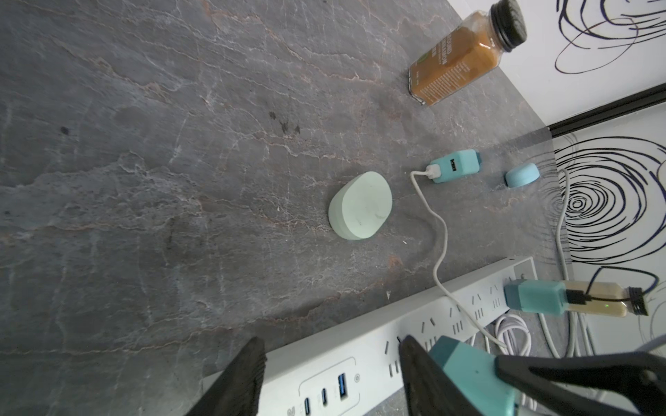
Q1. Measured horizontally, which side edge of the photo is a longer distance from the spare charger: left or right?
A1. Left.

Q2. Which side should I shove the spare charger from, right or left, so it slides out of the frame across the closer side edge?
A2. Left.

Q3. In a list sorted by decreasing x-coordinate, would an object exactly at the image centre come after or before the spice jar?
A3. After.

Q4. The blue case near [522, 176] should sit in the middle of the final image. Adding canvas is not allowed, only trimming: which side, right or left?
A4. Left.

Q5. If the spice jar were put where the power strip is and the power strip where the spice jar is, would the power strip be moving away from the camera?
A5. Yes.

